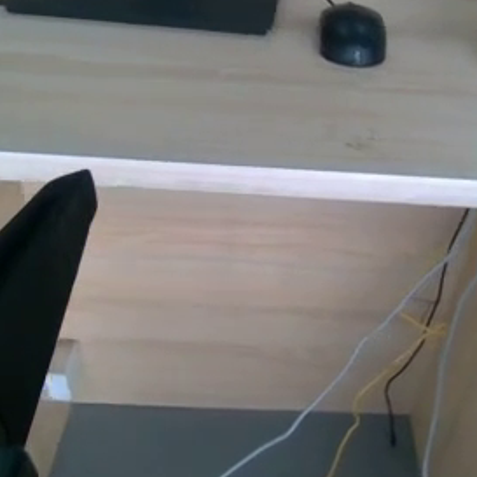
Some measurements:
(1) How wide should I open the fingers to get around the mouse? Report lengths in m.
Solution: About 0.049 m
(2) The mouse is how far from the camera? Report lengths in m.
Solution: About 0.436 m
